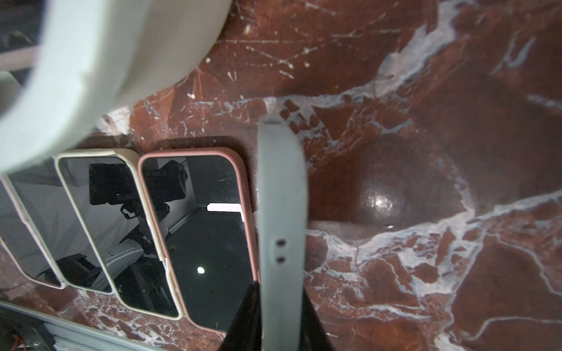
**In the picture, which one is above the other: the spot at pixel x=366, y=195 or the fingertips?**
the spot at pixel x=366, y=195

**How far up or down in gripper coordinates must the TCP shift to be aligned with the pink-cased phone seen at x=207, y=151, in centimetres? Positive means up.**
4.9

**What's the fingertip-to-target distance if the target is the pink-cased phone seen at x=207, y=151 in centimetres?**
7.8

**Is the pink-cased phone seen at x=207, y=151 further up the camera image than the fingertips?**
yes

